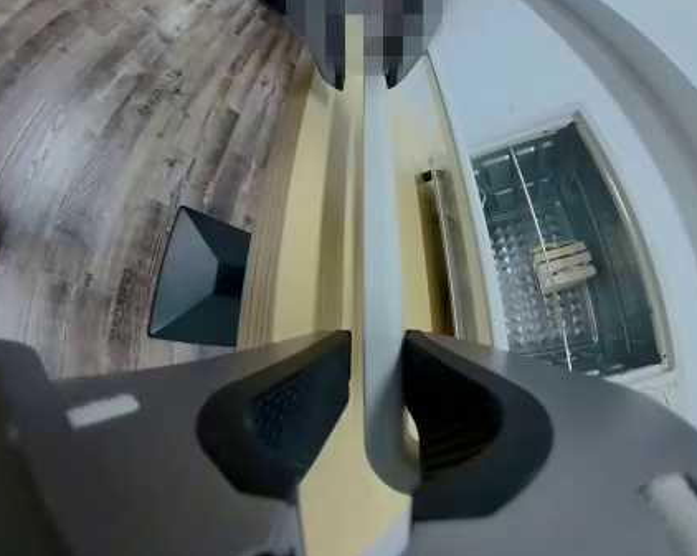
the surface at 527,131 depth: 25 centimeters.
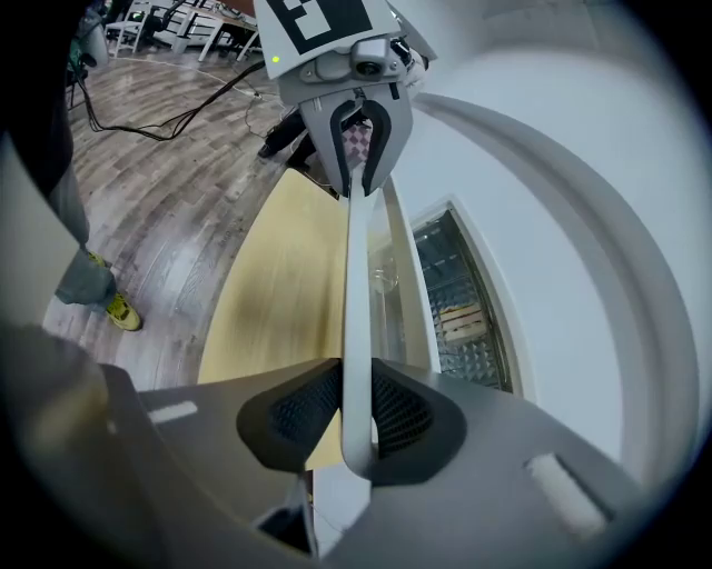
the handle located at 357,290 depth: 12 centimeters.
